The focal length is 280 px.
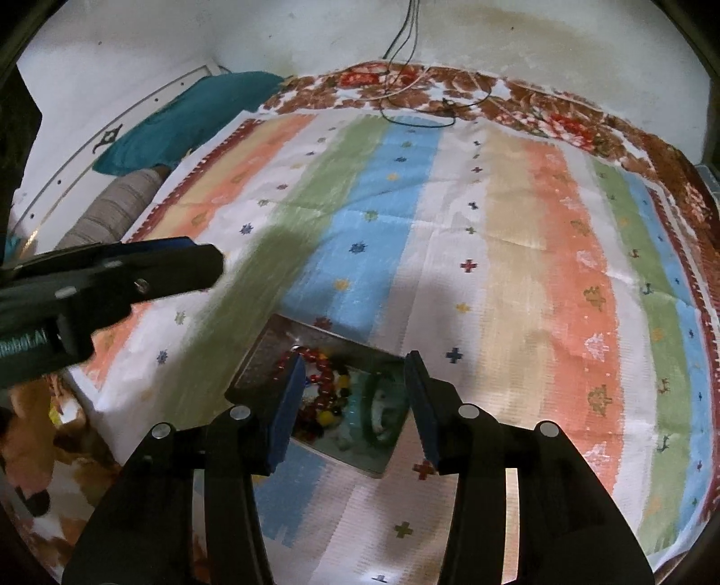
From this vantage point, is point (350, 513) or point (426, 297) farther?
point (426, 297)

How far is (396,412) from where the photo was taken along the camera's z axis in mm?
235

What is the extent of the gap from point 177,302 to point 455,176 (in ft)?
1.58

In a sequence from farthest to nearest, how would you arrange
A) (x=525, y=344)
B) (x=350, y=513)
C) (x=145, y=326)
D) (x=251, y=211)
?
(x=251, y=211) → (x=145, y=326) → (x=525, y=344) → (x=350, y=513)

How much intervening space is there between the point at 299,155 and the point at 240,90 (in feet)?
1.71

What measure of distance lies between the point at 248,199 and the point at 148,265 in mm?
425

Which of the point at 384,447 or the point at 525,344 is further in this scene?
the point at 525,344

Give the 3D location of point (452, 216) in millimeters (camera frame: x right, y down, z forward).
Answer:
(131, -109, 363)

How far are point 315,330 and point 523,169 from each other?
0.49 metres

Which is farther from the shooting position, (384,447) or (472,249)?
(472,249)

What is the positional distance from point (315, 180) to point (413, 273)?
0.870 feet

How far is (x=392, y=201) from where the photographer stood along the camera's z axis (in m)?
0.39

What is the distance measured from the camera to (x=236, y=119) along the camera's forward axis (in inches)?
27.29

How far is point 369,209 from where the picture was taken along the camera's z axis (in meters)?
0.39

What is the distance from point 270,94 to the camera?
2.495ft

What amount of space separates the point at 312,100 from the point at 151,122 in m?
0.56

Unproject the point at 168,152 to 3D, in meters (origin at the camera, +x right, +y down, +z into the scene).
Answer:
(-0.526, -0.390, 0.553)

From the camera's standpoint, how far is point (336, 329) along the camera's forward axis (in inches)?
11.65

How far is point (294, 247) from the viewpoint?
370mm

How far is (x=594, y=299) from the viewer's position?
0.873 ft

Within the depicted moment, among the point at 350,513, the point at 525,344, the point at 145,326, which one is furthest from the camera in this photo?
the point at 145,326

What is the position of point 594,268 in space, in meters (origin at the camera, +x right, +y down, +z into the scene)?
(0.338, -0.037, 0.290)

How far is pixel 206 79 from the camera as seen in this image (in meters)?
0.74
